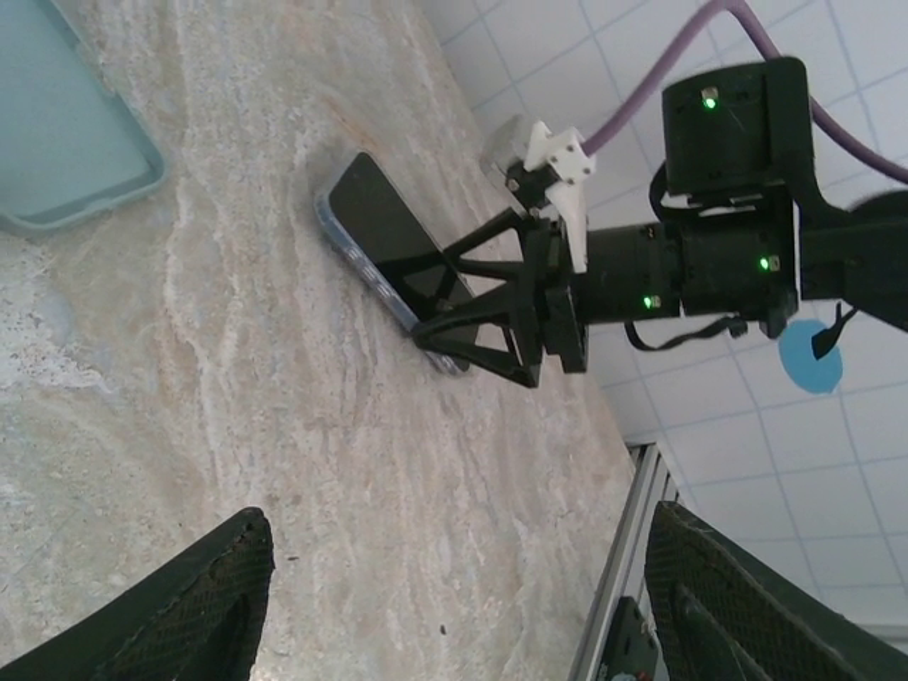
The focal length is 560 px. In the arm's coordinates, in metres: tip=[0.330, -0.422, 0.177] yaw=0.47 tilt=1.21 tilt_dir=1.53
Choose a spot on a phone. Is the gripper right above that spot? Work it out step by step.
Phone: at (366, 219)
Spot straight below the gripper: (75, 581)
Gap right in the picture ≈ 0.093 m
Gap up in the picture ≈ 0.204 m
Picture right, in the arm's axes = (cos(yaw), sin(yaw)) = (cos(0.47), sin(0.47)) = (0.892, 0.453)
Picture up, in the arm's axes = (-sin(yaw), cos(yaw)) = (-0.453, 0.892)
Move = gap right × picture right + gap up × picture up = 0.093 × (0.892, 0.453) + 0.204 × (-0.453, 0.892) = (-0.009, 0.224) m
Goal = tip + move = (0.330, -0.422) + (-0.009, 0.224) = (0.321, -0.198) m
Distance to move = √((-0.009)² + 0.224²) = 0.224 m
Lined up (within 0.02 m)? 0.224 ≥ 0.02, so no
